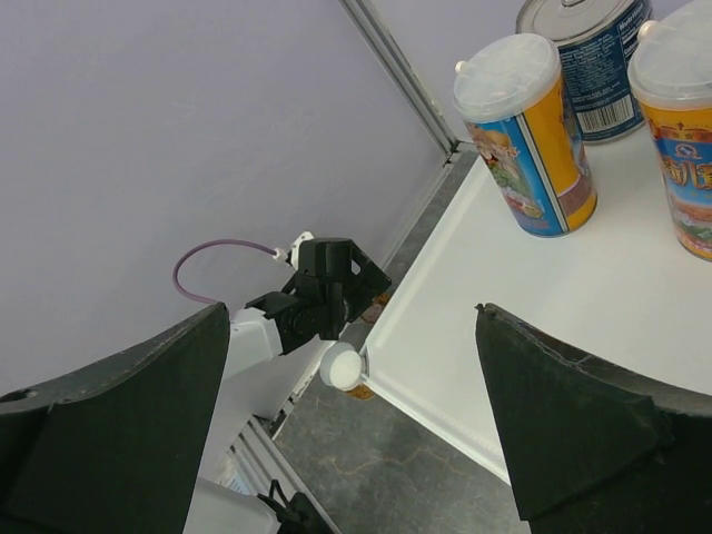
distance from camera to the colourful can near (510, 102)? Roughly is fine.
roughly 10 in
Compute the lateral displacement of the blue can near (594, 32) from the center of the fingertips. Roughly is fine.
6 in right
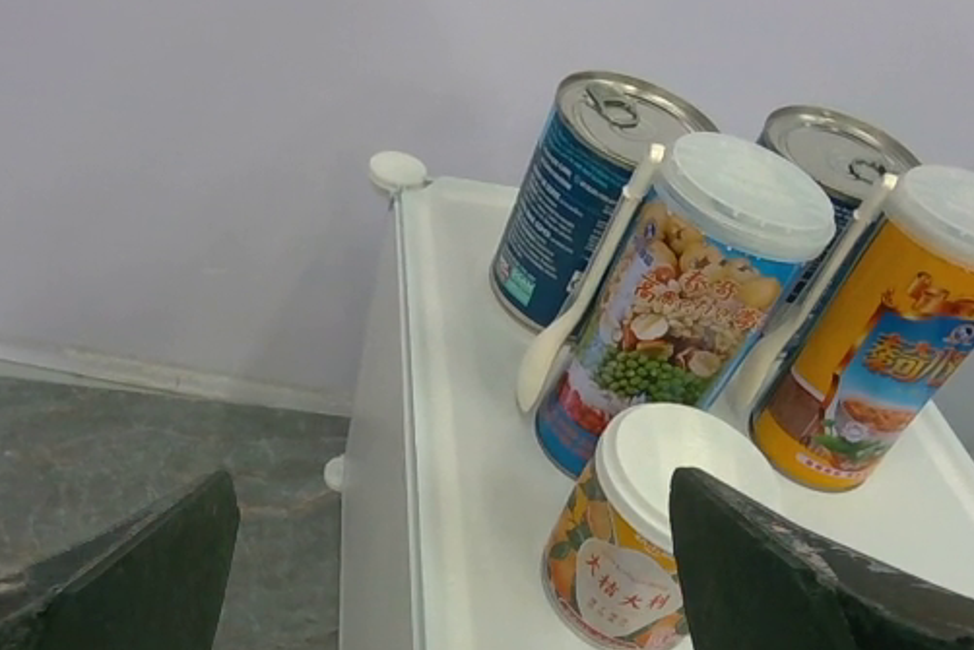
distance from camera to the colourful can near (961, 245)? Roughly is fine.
roughly 11 in
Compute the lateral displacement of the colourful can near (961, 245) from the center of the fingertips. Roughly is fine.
7 in right
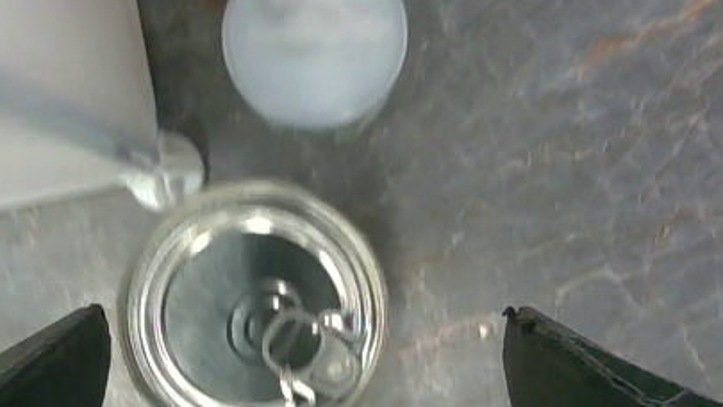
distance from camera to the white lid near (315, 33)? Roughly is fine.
roughly 10 in
